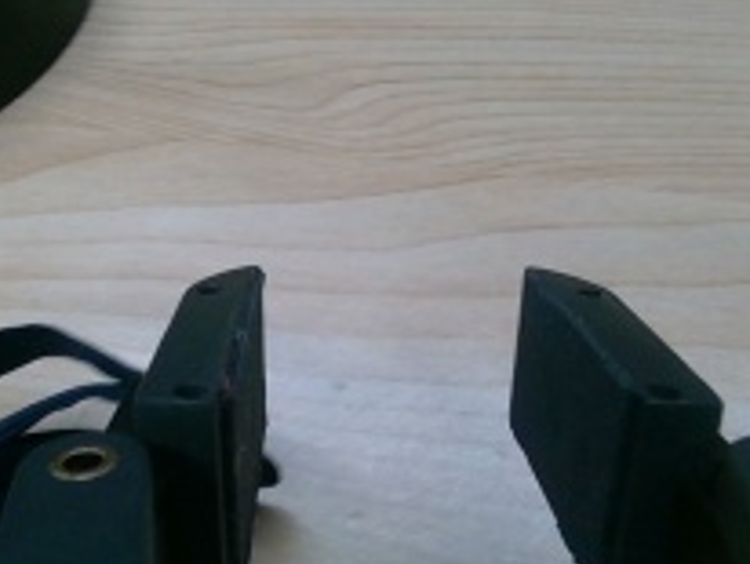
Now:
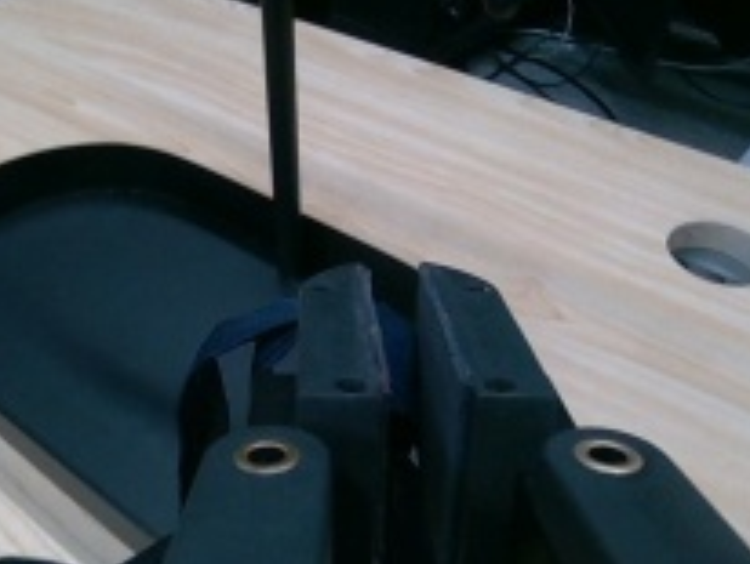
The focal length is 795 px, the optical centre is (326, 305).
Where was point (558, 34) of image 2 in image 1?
out of view
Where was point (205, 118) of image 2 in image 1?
out of view
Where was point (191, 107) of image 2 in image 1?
out of view
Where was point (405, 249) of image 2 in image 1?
out of view
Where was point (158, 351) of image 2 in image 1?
out of view
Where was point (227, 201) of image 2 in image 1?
out of view
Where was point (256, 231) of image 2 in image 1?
out of view
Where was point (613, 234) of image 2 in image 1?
out of view
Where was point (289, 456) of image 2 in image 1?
on the gripper
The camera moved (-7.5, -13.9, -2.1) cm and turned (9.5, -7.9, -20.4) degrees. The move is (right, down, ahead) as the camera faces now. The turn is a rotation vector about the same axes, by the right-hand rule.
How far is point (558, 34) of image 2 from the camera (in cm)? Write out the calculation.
In image 1: out of view, so can't triangulate
Depth: about 190.4 cm
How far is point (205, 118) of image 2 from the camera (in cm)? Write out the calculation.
In image 1: out of view, so can't triangulate
Depth: about 48.5 cm
